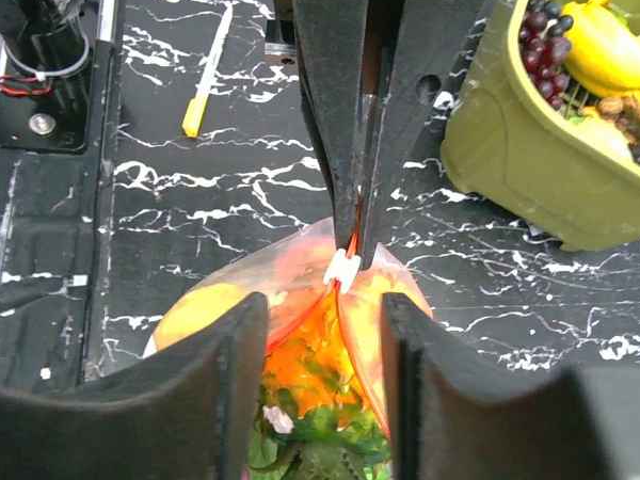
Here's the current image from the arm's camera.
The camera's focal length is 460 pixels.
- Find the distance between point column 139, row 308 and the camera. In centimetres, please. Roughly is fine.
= 39
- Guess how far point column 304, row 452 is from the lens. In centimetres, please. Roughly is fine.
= 21
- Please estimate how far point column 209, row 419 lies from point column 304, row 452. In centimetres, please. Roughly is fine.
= 14
